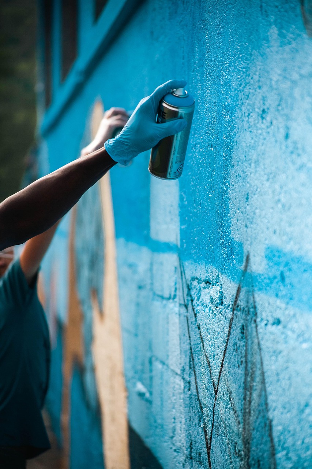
[request] Estimate depth: the blue latex glove at (144, 126).
[reply] 106.3cm.
[request] Estimate depth: the spray paint can at (173, 143).
[reply] 108.4cm.
[request] Estimate depth: the point at (222, 150).
[reply] 108.6cm.
[request] Estimate depth: the point at (240, 159).
[reply] 102.5cm.
[request] Estimate depth: the point at (119, 119).
[reply] 139.9cm.
[request] Estimate depth: the point at (276, 323).
[reply] 93.2cm.
[request] Please estimate how far the spray paint can at (173, 143) lies from the blue latex glove at (144, 126).
[reply] 6.6cm.
[request] how far is the point at (222, 150) from the point at (240, 159) in real life
[reply] 7.2cm.
